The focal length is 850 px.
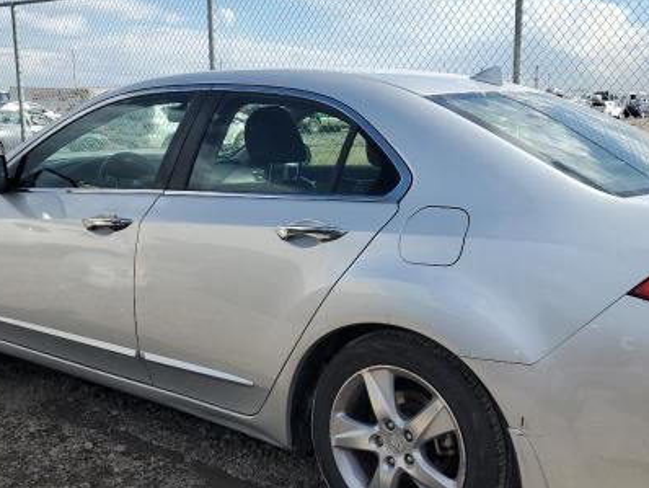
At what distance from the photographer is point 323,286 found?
2788 millimetres

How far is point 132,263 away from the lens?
338 cm

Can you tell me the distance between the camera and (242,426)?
10.5ft

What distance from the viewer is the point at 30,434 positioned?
149 inches

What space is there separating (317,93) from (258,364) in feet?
3.28

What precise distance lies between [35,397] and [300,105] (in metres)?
2.13

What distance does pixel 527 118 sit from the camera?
2.97 m

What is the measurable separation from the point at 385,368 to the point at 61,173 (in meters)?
1.98

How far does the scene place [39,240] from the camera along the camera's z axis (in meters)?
3.79

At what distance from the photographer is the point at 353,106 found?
2.98 meters

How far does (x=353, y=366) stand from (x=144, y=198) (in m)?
1.21

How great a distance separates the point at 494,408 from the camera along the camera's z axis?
8.10ft

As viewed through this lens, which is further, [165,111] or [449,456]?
[165,111]

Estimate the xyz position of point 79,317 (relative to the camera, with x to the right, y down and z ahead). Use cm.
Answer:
(-104, 31, 366)

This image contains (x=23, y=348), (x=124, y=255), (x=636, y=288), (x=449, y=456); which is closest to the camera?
(x=636, y=288)

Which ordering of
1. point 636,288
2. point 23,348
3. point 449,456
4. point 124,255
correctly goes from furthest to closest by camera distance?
point 23,348 > point 124,255 > point 449,456 > point 636,288

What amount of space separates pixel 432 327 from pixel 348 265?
0.38 meters

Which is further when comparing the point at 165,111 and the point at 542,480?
the point at 165,111

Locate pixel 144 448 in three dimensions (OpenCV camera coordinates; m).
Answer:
(-0.77, 0.87, 3.63)

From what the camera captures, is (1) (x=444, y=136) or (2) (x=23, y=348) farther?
(2) (x=23, y=348)

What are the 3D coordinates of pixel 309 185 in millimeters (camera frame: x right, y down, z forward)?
(-53, -206, 3013)

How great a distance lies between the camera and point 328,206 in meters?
2.87

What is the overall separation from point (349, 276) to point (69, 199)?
159 centimetres
